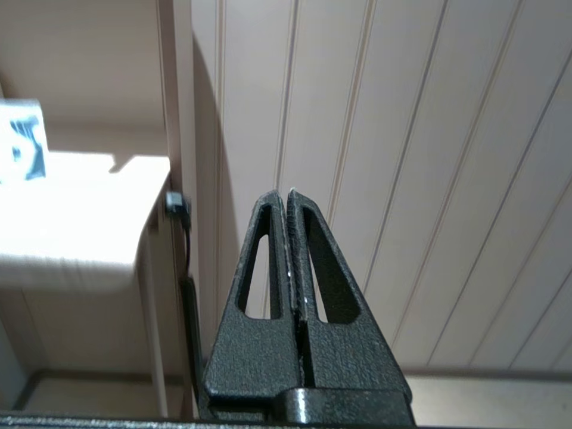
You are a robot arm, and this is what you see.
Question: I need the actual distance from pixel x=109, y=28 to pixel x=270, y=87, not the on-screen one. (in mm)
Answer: ~288 millimetres

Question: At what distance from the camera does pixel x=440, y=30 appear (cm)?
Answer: 66 centimetres, roughly.

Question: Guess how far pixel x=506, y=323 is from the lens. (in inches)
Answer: The camera is 42 inches from pixel x=506, y=323.

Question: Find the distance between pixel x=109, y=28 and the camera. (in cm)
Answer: It's about 62 centimetres away.

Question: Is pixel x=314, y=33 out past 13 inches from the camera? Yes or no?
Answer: Yes.

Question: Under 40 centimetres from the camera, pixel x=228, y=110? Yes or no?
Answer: No.

